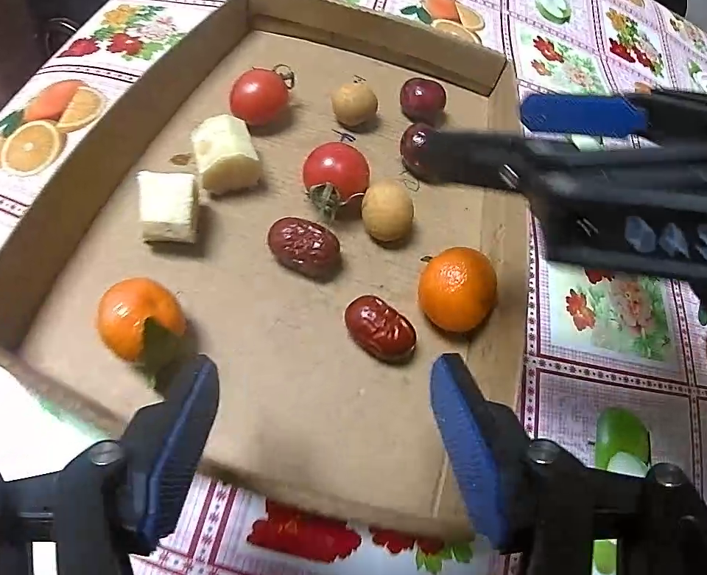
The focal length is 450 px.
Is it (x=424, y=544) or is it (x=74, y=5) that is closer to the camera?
(x=424, y=544)

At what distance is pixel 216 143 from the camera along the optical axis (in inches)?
7.83

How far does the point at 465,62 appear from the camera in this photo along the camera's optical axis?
0.956 ft

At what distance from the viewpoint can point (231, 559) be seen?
5.56 inches

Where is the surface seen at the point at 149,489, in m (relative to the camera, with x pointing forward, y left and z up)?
(0.070, 0.036, -0.037)

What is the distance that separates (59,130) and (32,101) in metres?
0.048

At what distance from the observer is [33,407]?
0.149 m

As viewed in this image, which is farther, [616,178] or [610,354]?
[610,354]

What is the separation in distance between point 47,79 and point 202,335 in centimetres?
23.4

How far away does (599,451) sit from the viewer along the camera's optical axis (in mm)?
190

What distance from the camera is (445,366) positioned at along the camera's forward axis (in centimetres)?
11.5

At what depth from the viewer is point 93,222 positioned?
19.6cm

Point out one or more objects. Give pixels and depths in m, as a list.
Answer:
- cardboard tray [141, 117]: 0.215 m

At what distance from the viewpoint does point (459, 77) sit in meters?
0.303

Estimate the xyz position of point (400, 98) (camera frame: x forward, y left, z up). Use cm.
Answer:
(28.3, -3.3, 12.5)

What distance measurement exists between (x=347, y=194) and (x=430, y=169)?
6.3cm

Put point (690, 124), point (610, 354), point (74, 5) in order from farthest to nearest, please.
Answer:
point (74, 5) > point (610, 354) > point (690, 124)

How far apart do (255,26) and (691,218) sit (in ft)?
1.078
